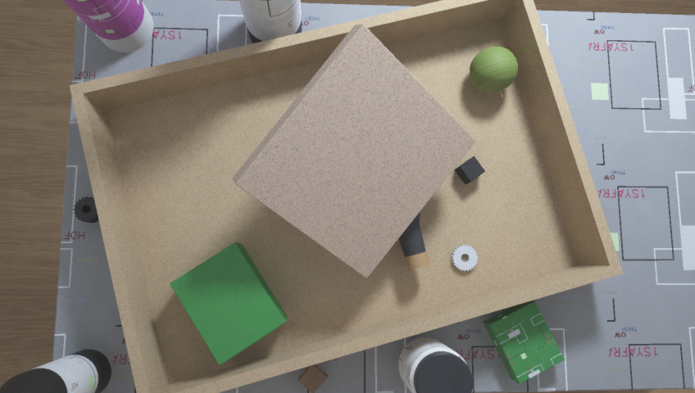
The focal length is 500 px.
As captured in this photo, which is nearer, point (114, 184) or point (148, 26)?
point (114, 184)

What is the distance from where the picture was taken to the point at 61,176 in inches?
59.83

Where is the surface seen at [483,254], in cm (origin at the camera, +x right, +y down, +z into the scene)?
(18.8, 8.0, 69.0)

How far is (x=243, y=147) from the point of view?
68.7 cm

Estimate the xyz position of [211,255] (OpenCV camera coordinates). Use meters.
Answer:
(-0.181, 0.078, 0.666)

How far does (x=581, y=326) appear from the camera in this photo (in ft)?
2.261

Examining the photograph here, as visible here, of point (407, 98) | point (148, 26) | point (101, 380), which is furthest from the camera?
point (148, 26)

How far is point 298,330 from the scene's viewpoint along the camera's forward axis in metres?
0.661

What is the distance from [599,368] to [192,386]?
534 mm

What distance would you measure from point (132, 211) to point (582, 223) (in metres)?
0.597

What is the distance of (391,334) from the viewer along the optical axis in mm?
597

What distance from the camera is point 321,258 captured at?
675 mm

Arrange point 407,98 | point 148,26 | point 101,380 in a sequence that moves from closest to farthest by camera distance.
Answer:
point 407,98, point 101,380, point 148,26

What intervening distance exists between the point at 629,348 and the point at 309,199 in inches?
19.49

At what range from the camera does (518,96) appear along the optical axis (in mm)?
723

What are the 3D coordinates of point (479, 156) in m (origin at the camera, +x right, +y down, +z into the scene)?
(0.186, -0.056, 0.707)

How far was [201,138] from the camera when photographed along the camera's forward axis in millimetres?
685

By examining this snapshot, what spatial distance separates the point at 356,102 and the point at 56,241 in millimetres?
1311

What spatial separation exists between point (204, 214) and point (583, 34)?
0.607 meters

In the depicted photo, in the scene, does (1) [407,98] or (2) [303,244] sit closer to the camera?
(1) [407,98]

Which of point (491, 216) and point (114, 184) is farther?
point (491, 216)

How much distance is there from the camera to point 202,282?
604mm

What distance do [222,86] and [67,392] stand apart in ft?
1.363
